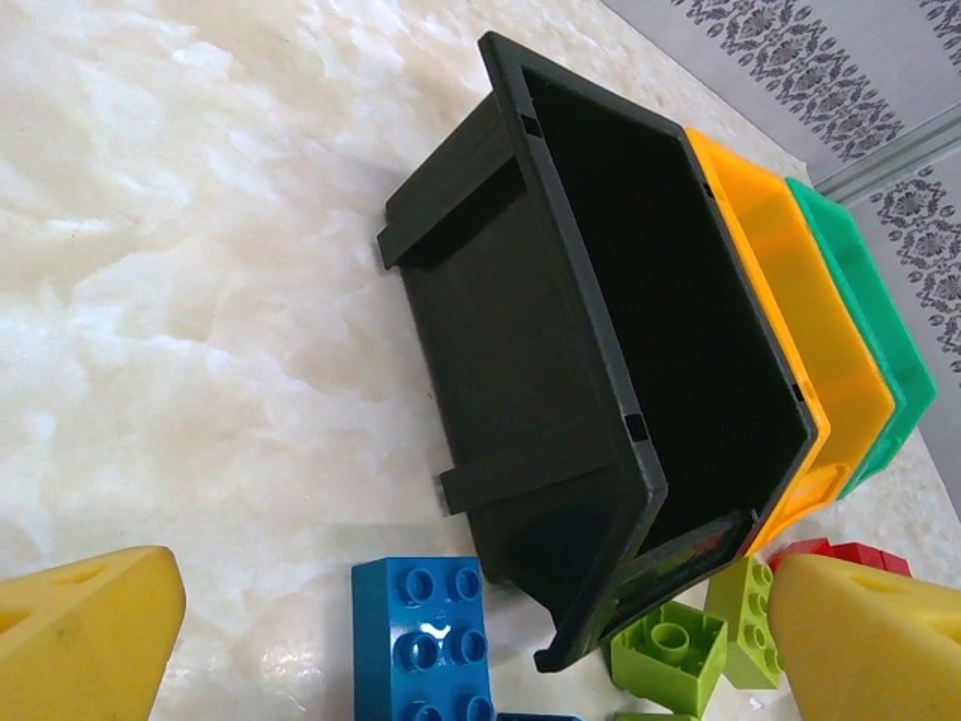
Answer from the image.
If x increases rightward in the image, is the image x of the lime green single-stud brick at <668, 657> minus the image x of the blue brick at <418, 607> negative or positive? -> positive
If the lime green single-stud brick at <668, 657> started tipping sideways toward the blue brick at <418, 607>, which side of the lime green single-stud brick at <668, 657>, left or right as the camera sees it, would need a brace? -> left
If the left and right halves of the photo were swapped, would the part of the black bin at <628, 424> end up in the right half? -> no
